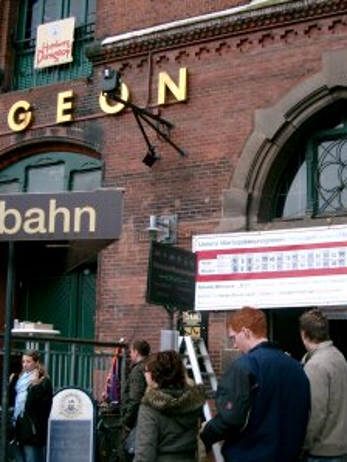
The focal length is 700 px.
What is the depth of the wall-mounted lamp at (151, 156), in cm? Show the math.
Opposite edges: (156, 150), (143, 164)
True size ≈ 29.9 cm
Size in pixels = √((156 − 143)² + (164 − 150)²) = 19 px
Depth = focal length × true size / size in pixels = 700 × 29.9 / 19 = 1101.6 cm
